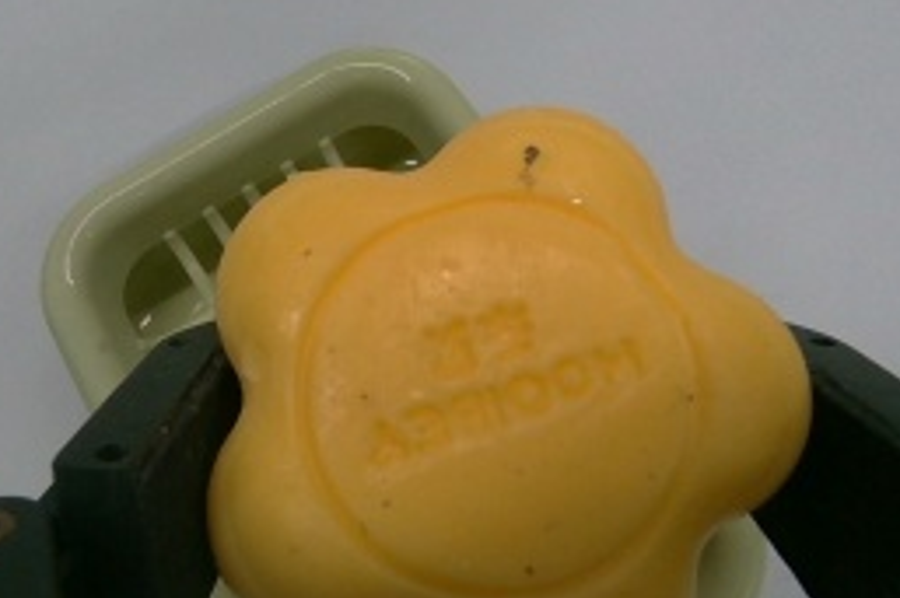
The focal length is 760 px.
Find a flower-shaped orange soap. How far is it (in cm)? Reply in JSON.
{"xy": [530, 403], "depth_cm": 6.8}
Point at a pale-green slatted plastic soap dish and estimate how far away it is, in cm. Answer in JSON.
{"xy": [365, 110], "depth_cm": 14.8}
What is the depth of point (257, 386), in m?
0.073
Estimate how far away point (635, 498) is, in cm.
6.8
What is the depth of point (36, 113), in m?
0.179
